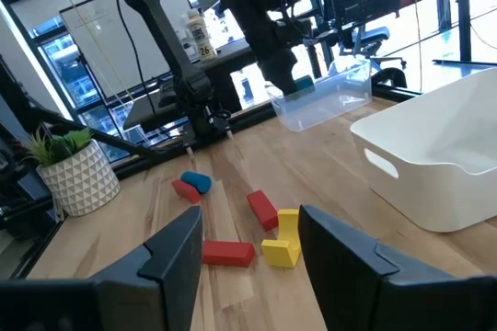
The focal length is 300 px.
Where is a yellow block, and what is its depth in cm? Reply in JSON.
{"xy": [282, 248], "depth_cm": 30.0}
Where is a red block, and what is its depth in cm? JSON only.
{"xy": [223, 253], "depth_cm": 34.7}
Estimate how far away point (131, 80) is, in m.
3.23
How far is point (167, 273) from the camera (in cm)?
6.2
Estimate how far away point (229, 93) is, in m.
1.14
